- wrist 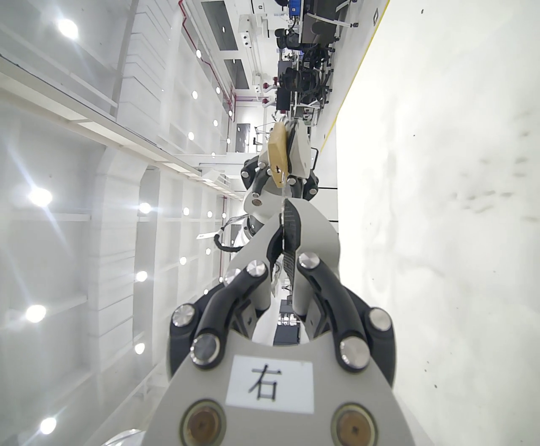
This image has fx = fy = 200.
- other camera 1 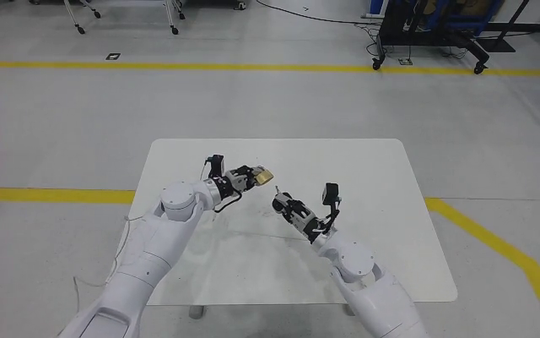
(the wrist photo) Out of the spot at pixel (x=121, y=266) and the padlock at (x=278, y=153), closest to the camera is the padlock at (x=278, y=153).
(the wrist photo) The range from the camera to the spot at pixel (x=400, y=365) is 0.28 m.
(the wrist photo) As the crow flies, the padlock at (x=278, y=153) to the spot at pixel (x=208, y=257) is 5.78 m.
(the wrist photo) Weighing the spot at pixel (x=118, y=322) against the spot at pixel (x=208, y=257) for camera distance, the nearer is the spot at pixel (x=118, y=322).
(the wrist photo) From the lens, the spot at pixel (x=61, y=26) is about 2.31 m away.
